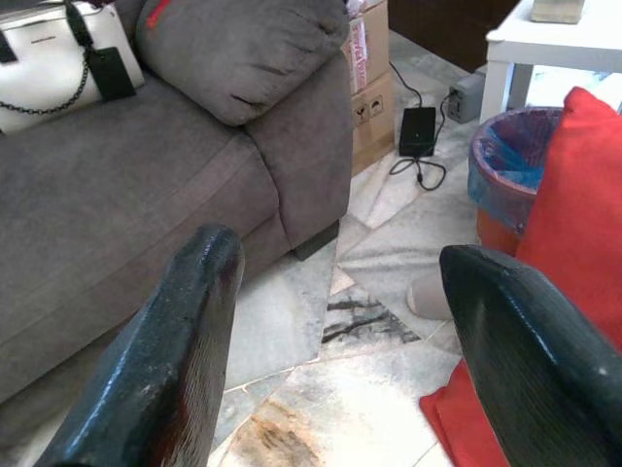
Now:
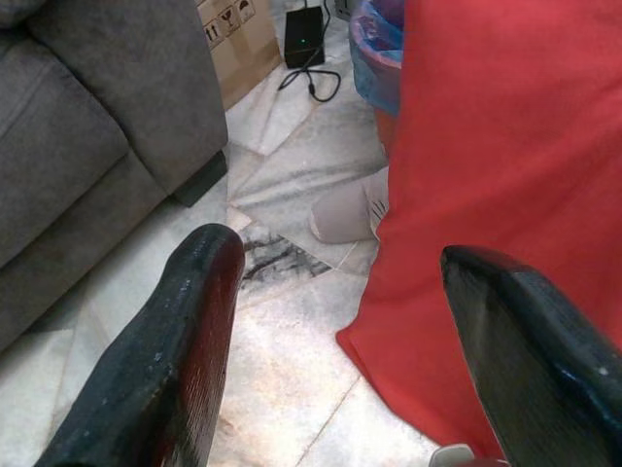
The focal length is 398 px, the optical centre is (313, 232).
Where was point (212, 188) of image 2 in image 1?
[322, 248]
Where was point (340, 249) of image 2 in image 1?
[431, 324]
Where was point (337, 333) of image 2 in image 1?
[421, 398]
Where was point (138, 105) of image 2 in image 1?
[294, 181]
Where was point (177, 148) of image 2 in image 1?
[310, 215]
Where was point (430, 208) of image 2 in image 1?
hidden
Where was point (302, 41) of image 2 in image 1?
[416, 135]
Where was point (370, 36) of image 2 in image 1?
[487, 153]
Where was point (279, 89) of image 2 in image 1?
[390, 172]
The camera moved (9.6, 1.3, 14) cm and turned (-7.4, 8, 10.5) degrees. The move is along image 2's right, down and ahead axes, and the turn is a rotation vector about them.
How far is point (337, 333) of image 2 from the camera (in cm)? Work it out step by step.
In image 1: (421, 398)
Lens distortion: small
Without the rotation = (421, 398) rotated by (7.4, -8, -10.5) degrees = (382, 321)
Parallax in x = 382 - 337 = 45 px
Pixels from centre = 382 - 313 = 69 px
Depth = (focal length * move right - pixels from centre * move ahead) / parallax = (398 * 9.6 - 69 * 14) / 45 = (3820.8 - 966) / 45 = 2854.8 / 45 = 63.4 cm
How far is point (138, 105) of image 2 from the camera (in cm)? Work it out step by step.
In image 1: (294, 181)
Lens distortion: small
Without the rotation = (294, 181) rotated by (7.4, -8, -10.5) degrees = (222, 136)
Parallax in x = 222 - 138 = 84 px
Pixels from centre = 222 - 313 = -91 px
Depth = (focal length * move right - pixels from centre * move ahead) / parallax = (398 * 9.6 - (-91) * 14) / 84 = (3820.8 - (-1274)) / 84 = 5094.8 / 84 = 60.7 cm
